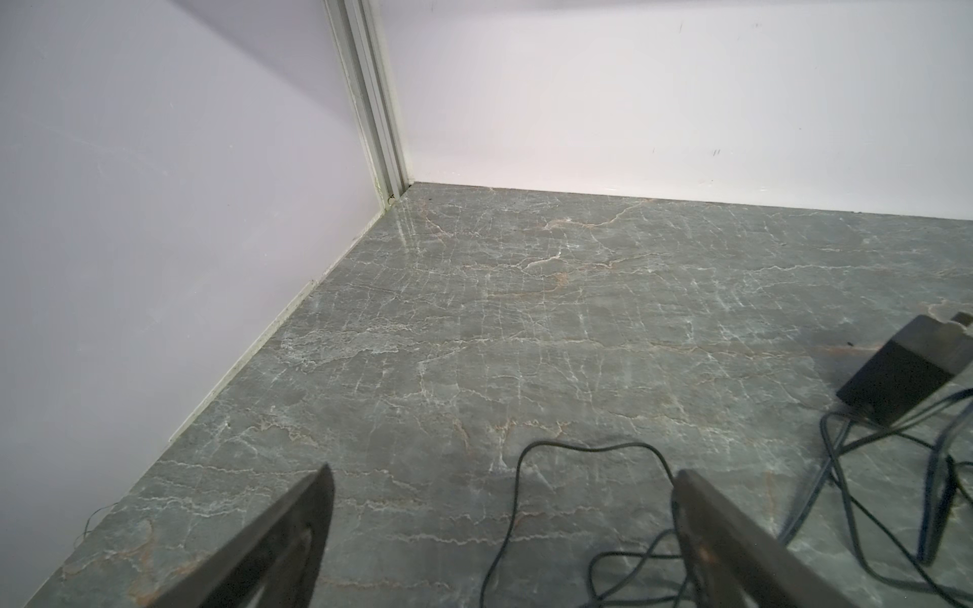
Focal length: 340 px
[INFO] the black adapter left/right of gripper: Right.
